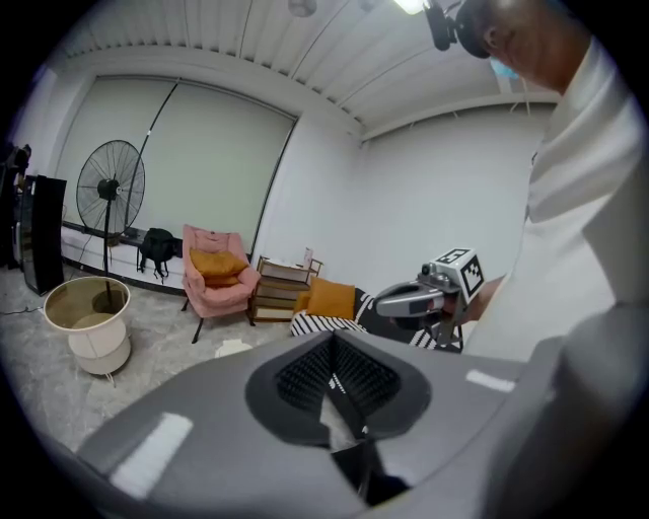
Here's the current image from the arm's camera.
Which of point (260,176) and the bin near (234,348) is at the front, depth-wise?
The bin near (234,348)

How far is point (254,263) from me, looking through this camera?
Approx. 1.82 m

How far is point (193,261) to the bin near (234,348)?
Approx. 0.87 m

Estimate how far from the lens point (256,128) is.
Approx. 1.54 m

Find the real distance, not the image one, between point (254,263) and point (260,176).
Approx. 1.11 m

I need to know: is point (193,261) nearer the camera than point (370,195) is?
Yes

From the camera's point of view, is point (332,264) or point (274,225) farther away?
Point (332,264)

